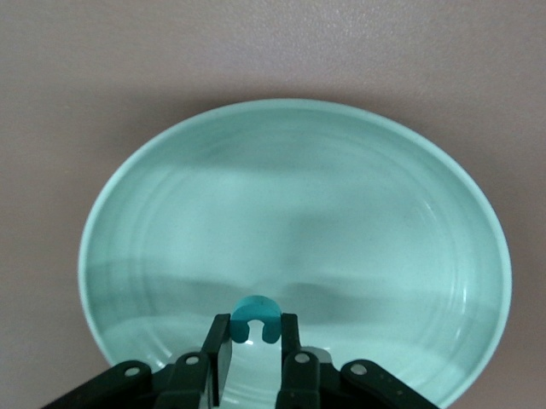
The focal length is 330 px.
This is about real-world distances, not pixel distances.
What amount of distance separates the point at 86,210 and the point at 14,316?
0.093 m

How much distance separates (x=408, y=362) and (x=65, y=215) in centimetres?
19.9

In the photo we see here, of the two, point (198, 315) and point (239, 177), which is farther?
point (198, 315)

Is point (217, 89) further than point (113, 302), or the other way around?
point (113, 302)

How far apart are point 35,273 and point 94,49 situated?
12.8 cm

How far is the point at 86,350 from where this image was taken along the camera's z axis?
0.673 feet

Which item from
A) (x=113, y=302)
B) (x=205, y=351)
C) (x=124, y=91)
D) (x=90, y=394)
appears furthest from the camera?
(x=113, y=302)

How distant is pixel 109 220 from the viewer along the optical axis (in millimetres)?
147

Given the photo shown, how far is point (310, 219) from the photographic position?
15.9 cm

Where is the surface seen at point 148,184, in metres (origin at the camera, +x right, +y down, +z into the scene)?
(-0.056, -0.011, 0.146)

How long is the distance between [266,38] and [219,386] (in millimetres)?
142

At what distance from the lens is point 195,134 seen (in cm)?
13.3

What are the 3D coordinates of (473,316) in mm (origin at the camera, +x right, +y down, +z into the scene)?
(94, 52, 157)

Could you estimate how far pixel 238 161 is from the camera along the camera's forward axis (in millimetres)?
150

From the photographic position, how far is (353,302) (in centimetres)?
17.4

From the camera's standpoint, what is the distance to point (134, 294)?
0.562 ft

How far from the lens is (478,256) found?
0.145 meters

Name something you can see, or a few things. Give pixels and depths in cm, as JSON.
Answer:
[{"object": "green plate", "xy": [171, 213], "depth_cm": 16.0}]
